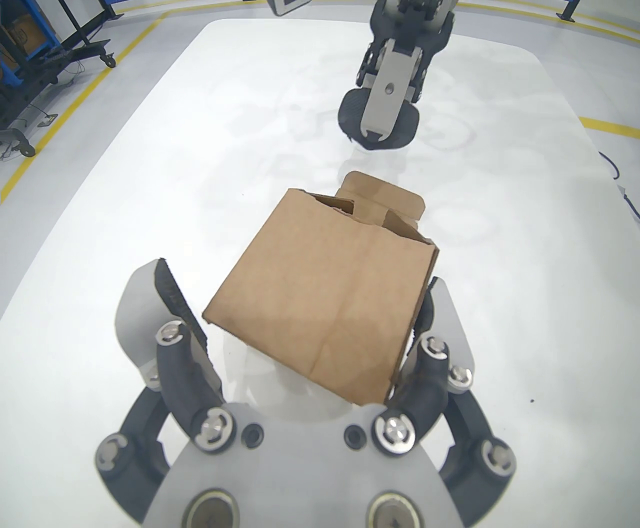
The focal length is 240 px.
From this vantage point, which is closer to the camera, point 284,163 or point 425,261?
point 425,261

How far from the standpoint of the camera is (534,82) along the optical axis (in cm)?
32.7

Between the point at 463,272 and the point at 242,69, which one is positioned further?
the point at 242,69

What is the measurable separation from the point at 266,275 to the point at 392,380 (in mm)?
66

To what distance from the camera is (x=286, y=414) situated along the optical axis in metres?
0.15

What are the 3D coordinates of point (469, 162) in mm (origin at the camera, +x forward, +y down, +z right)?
(249, -114, 176)

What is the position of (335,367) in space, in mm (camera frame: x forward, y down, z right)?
(89, 37, 11)

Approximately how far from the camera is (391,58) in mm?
135

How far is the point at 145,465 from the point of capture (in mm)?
63

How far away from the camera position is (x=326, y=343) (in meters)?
0.09

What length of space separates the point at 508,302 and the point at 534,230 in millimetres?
87

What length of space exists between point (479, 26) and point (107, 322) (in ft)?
9.37

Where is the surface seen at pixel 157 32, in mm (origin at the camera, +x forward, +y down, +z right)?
(1910, -2072, -1304)

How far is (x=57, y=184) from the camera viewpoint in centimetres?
115.1

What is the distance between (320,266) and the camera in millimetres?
109

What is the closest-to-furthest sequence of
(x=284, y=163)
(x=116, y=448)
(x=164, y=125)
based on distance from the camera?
(x=116, y=448) < (x=284, y=163) < (x=164, y=125)

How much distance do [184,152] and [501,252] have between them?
0.33 m

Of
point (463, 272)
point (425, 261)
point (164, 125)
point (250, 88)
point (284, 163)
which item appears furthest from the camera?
point (250, 88)

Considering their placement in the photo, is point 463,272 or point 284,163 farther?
point 284,163

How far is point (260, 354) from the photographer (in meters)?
0.17

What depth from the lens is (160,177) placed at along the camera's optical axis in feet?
0.81

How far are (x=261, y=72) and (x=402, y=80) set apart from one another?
28.1 cm

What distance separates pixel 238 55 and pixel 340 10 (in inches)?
93.87
